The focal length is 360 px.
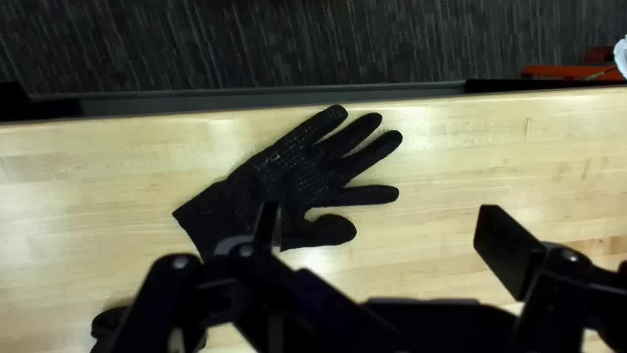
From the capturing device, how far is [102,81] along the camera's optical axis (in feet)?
3.499

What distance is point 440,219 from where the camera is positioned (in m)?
0.405

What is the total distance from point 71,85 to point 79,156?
916 millimetres

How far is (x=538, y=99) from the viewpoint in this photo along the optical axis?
0.379 m

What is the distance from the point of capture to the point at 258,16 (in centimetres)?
107.2

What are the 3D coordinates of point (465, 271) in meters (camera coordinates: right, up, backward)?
(0.181, -0.114, -0.430)

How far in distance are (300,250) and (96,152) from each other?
0.724ft

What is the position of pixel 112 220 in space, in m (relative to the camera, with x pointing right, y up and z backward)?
(-0.197, -0.043, -0.353)

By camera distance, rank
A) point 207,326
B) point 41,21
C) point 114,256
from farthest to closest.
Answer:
point 41,21 > point 114,256 > point 207,326

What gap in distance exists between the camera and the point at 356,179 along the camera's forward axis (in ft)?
1.237

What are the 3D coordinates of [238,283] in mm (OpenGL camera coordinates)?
(-23, -32, -108)

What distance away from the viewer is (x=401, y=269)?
417 mm

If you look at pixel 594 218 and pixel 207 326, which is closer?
pixel 207 326

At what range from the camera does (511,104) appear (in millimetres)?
376

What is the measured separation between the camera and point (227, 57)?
109.3 cm

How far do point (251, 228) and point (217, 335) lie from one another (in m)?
0.143

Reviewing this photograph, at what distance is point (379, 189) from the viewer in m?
0.371

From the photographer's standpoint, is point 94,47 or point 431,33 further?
point 431,33

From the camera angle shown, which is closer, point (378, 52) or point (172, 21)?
point (172, 21)

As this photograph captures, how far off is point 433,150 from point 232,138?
0.681 feet

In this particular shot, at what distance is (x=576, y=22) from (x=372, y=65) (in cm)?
71.4

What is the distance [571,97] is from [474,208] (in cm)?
15.3

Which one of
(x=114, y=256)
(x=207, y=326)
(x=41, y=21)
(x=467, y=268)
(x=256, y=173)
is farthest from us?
(x=41, y=21)
